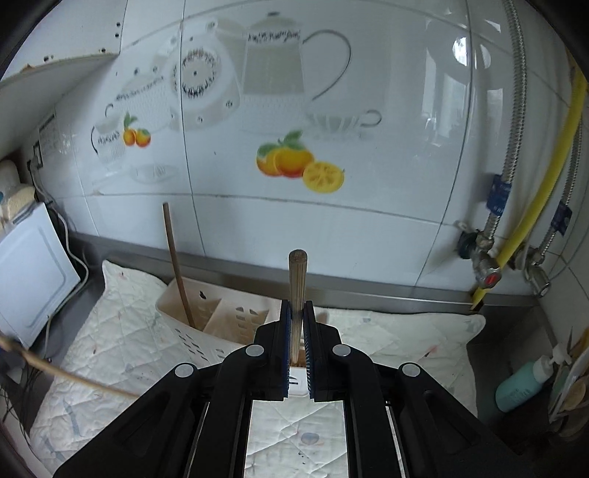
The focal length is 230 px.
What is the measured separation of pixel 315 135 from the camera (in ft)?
0.72

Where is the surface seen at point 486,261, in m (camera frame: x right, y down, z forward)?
(0.220, 0.023, 0.190)

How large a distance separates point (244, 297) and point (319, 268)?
0.12 meters

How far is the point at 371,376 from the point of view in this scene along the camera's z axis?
6.3 centimetres

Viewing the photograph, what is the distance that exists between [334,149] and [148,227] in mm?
329

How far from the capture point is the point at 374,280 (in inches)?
12.24

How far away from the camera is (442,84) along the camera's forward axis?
0.15 m

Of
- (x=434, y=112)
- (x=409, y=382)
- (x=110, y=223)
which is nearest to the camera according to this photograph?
(x=409, y=382)

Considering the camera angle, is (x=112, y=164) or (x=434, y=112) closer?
(x=434, y=112)

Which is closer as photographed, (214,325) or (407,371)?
(407,371)

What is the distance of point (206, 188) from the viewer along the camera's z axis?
0.28 metres

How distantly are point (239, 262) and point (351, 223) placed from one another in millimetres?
178

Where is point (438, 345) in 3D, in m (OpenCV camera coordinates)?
(0.255, 0.185, 0.308)

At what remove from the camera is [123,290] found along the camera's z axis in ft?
1.28

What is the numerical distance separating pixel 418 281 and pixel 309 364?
28.3 cm

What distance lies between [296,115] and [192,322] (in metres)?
0.28

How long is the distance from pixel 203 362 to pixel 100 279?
44.3cm

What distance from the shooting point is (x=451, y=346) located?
302 millimetres

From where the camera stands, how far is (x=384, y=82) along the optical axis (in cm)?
17.3

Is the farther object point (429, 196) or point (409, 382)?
point (429, 196)

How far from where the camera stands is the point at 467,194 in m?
0.21

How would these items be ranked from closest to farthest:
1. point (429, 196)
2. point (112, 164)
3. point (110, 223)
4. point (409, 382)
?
point (409, 382) < point (429, 196) < point (112, 164) < point (110, 223)

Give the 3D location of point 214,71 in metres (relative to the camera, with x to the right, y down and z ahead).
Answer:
(-0.089, -0.190, 0.192)
